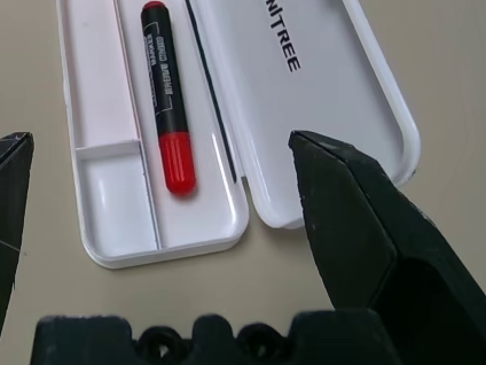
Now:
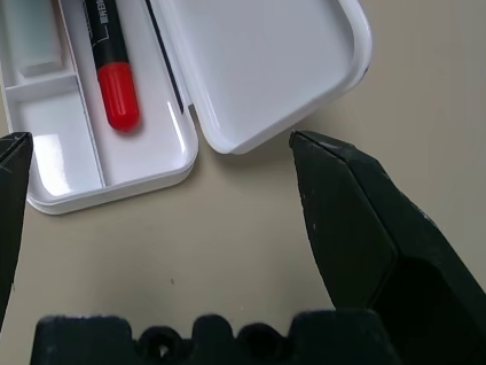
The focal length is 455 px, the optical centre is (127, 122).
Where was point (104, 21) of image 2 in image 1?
[169, 92]
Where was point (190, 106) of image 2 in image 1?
[243, 177]
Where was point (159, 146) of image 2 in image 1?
[212, 213]
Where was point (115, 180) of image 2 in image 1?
[170, 242]
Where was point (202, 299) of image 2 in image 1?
hidden
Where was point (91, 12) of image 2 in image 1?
[156, 82]
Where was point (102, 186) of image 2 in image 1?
[158, 247]
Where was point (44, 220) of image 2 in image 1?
[103, 274]
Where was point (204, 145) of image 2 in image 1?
[255, 216]
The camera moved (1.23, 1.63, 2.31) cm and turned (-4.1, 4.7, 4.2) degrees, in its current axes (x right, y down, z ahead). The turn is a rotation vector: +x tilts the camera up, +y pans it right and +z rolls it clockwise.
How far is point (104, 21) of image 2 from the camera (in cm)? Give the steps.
In image 1: (169, 92)
Lens distortion: small
Corrected for the turn = (169, 92) rotated by (4.1, -4.7, -4.2) degrees = (128, 58)
Parallax in y = 58 - 21 = 37 px
Pixels from centre = 58 - 122 = -64 px
Depth = (focal length * move down - pixels from centre * move ahead) / parallax = (455 * 1.63 - (-64) * 2.31) / 37 = (741.65 - (-147.84)) / 37 = 889.49 / 37 = 24.0 cm
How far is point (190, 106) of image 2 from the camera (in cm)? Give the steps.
In image 1: (243, 177)
Lens distortion: small
Corrected for the turn = (243, 177) rotated by (4.1, -4.7, -4.2) degrees = (206, 136)
Parallax in y = 136 - 106 = 30 px
Pixels from centre = 136 - 122 = 14 px
Depth = (focal length * move down - pixels from centre * move ahead) / parallax = (455 * 1.63 - 14 * 2.31) / 30 = (741.65 - 32.34) / 30 = 709.31 / 30 = 23.6 cm
